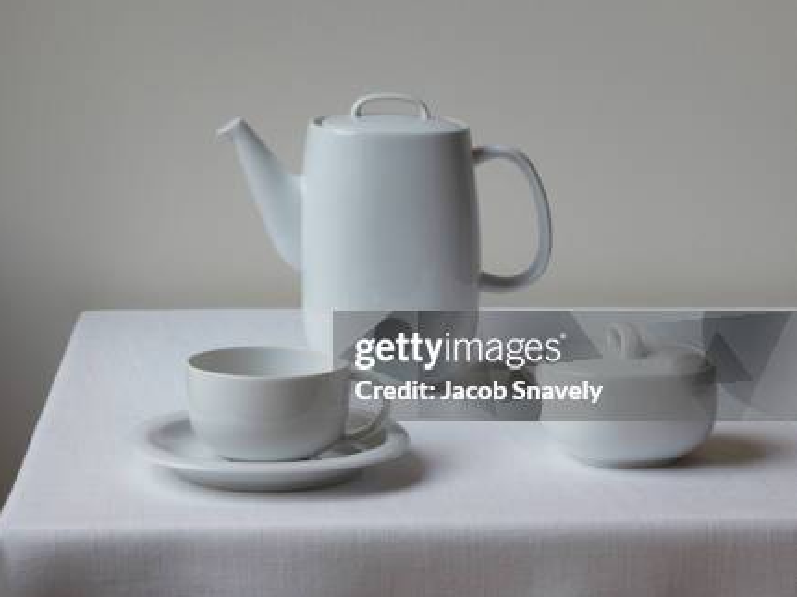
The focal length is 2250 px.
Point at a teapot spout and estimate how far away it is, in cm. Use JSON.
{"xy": [270, 189], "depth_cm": 158.8}
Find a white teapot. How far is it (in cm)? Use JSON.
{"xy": [385, 213], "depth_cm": 149.5}
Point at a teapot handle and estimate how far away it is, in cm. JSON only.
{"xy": [539, 209], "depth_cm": 159.2}
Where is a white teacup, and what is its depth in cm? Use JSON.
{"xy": [272, 402], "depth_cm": 129.6}
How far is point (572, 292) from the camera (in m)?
1.93
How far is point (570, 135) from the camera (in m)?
1.90
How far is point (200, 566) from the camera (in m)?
1.24
